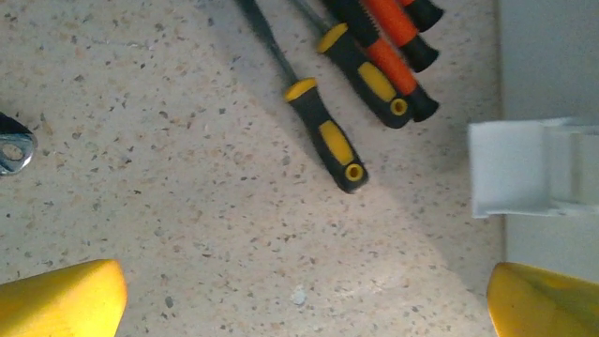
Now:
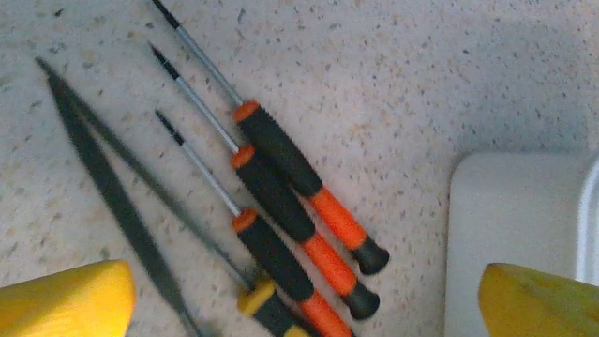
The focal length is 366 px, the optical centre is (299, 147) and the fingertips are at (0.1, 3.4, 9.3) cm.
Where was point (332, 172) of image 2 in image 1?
out of view
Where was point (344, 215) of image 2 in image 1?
out of view
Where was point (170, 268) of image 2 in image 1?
[260, 11]
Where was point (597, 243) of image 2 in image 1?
out of view
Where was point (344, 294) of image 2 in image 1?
[406, 44]
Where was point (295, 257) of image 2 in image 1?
[360, 5]
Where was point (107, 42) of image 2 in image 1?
out of view
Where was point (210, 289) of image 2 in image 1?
[293, 36]
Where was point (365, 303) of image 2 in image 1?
[425, 51]
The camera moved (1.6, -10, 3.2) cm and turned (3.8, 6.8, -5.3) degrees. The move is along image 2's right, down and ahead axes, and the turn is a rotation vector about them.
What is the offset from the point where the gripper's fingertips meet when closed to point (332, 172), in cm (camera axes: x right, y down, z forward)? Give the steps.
In image 1: out of view, so can't triangulate
Depth: about 16.6 cm
Right of the camera = (x - centre x) * depth / focal length = (332 - 299) * 16.6 / 366 = 1.5 cm
Down from the camera = (y - centre y) * depth / focal length = (172 - 147) * 16.6 / 366 = 1.1 cm
From the fingertips = (right, down, depth) - fingertips = (1.5, 1.1, 16.6) - (0.1, 3.4, 9.3) = (1.4, -2.3, 7.3) cm
Between the fingers? no
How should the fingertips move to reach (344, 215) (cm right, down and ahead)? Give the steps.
In image 1: out of view, so can't triangulate
Depth: about 15.7 cm
Right of the camera = (x - centre x) * depth / focal length = (344 - 299) * 15.7 / 366 = 1.9 cm
Down from the camera = (y - centre y) * depth / focal length = (215 - 147) * 15.7 / 366 = 2.9 cm
From the fingertips = (right, down, depth) - fingertips = (1.9, 2.9, 15.7) - (0.1, 3.4, 9.3) = (1.8, -0.5, 6.4) cm
Between the fingers? no
